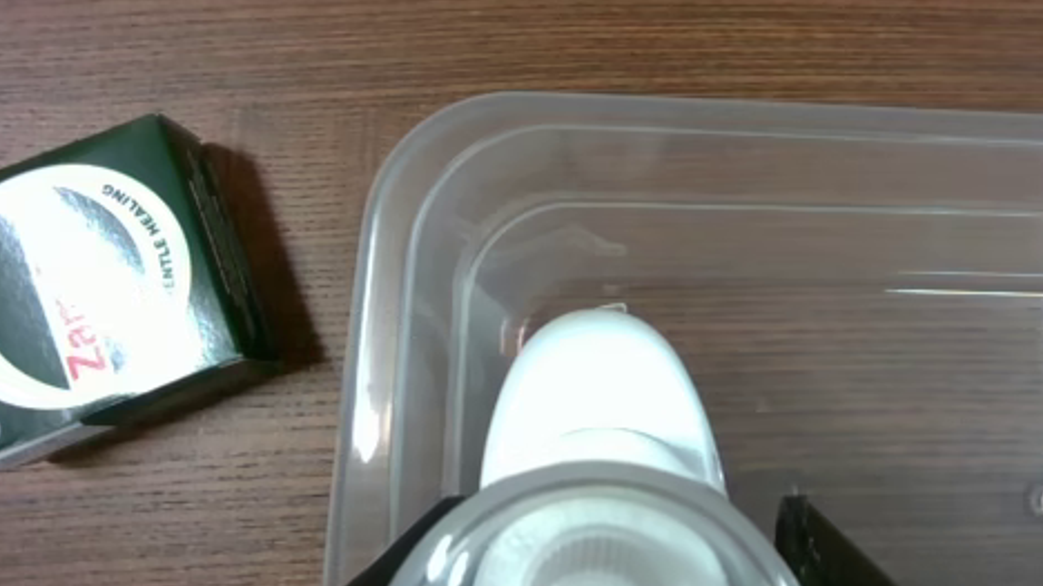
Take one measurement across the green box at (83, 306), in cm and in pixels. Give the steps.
Physical size ≈ 6.5 cm
Endpoints: (32, 158), (124, 423)
Size in the image = √((124 - 32)² + (423 - 158)²) = 281 px
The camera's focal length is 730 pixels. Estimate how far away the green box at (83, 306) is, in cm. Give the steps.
Distance = focal length · physical size / size in the image = 730 · 6.5 / 281 = 16.9 cm
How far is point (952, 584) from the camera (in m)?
0.188
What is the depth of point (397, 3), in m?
0.206
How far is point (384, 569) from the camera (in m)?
0.072
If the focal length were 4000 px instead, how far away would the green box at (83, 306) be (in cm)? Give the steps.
Distance = focal length · physical size / size in the image = 4000 · 6.5 / 281 = 92.5 cm
